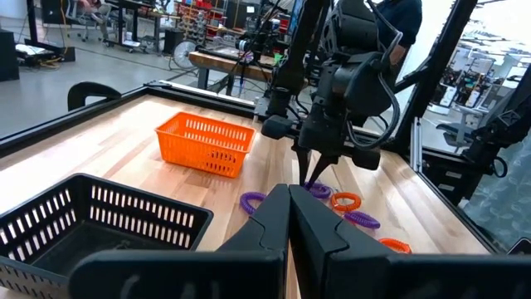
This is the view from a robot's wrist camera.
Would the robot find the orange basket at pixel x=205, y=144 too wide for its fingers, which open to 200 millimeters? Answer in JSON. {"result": false}
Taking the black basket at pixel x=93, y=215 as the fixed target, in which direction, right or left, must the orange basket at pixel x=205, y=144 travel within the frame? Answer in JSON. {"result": "left"}
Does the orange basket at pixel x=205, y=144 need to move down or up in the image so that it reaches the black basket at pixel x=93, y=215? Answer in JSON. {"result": "down"}
